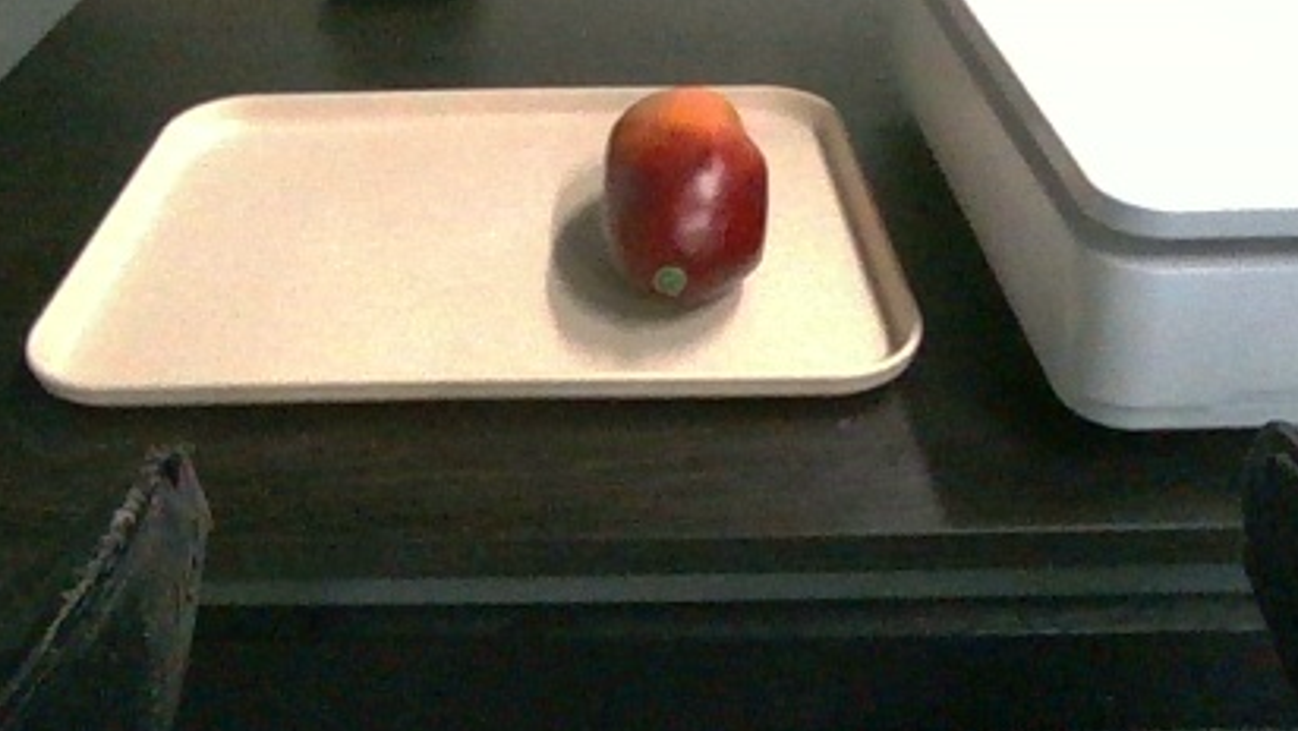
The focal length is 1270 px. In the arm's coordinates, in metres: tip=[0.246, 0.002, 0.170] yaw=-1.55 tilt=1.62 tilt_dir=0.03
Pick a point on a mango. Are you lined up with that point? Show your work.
Mango: pixel (685, 196)
Where the gripper would land if lowered straight down: below the image
Offset right in the image ~ 0.017 m
Offset up in the image ~ 0.303 m
Image right, in the arm's axes = (cos(yaw), sin(yaw)) = (cos(-1.55), sin(-1.55)) = (0.021, -1.000)
Image up, in the arm's axes = (-sin(yaw), cos(yaw)) = (1.000, 0.021)
Move = offset right * image right + offset up * image up = 0.017 * (0.021, -1.000) + 0.303 * (1.000, 0.021) = (0.303, -0.011) m
Target = tip + move = (0.246, 0.002) + (0.303, -0.011) = (0.549, -0.009) m
Length of the move = sqrt(0.303**2 + (-0.011)**2) = 0.303 m
Lined up (within 0.02 m)? 0.303 >= 0.02, so no
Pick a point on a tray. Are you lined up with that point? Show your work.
Tray: pixel (357, 256)
Where the gripper would land if lowered straight down: below the image
Offset right in the image ~ -0.106 m
Offset up in the image ~ 0.346 m
Image right, in the arm's axes = (cos(yaw), sin(yaw)) = (cos(-1.55), sin(-1.55)) = (0.021, -1.000)
Image up, in the arm's axes = (-sin(yaw), cos(yaw)) = (1.000, 0.021)
Move = offset right * image right + offset up * image up = -0.106 * (0.021, -1.000) + 0.346 * (1.000, 0.021) = (0.344, 0.113) m
Target = tip + move = (0.246, 0.002) + (0.344, 0.113) = (0.590, 0.115) m
Length of the move = sqrt(0.344**2 + 0.113**2) = 0.362 m
Lined up (within 0.02 m)? 0.362 >= 0.02, so no
